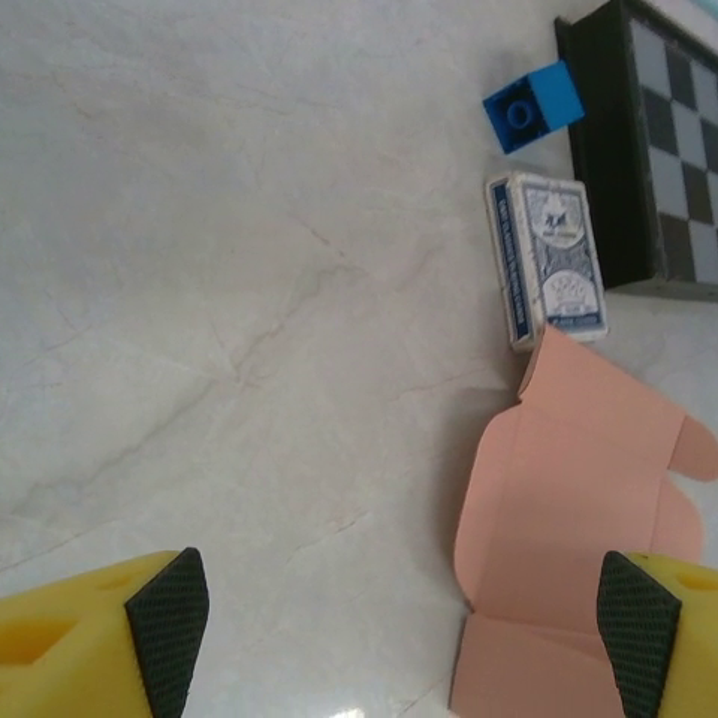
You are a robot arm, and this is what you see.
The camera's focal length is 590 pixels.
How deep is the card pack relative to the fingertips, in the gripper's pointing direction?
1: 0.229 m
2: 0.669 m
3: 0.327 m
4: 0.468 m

1

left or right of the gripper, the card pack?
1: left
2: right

2

